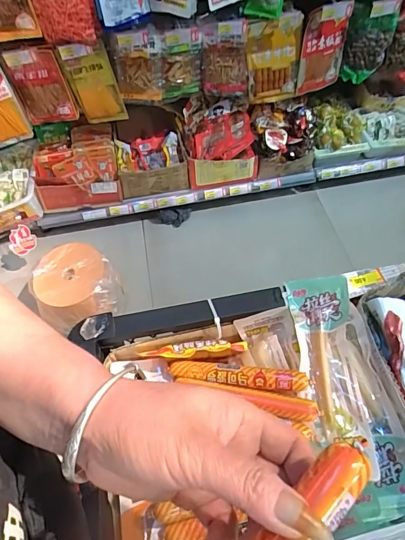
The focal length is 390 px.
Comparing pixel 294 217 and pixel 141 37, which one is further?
pixel 294 217

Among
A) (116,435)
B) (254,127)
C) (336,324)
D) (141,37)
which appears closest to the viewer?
(116,435)

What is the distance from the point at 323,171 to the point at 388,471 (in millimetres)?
1433

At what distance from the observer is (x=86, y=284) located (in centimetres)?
124.9

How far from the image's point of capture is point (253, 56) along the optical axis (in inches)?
52.35

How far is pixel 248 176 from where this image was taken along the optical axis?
1.59m

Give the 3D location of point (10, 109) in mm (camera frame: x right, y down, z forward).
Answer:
(-636, -531, 1296)

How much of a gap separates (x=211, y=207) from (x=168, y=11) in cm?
72.7

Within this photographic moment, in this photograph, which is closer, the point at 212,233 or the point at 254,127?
the point at 254,127

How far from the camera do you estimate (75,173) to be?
4.746ft

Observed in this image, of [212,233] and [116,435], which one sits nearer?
[116,435]

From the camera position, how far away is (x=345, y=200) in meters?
1.74

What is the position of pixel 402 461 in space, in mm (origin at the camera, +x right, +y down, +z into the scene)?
(209, 201, 410)

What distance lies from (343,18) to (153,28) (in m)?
0.62

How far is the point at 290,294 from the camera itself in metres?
0.50

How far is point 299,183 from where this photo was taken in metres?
1.68

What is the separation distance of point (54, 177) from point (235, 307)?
1164 mm

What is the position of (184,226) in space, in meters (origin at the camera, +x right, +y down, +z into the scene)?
(-0.077, -0.191, 1.700)

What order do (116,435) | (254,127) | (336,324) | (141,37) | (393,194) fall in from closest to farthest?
(116,435) < (336,324) < (141,37) < (254,127) < (393,194)

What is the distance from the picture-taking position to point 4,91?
125.2cm

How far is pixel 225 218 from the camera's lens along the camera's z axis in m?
1.73

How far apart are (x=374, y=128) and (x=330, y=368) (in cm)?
146.5

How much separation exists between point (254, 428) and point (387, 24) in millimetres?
1543
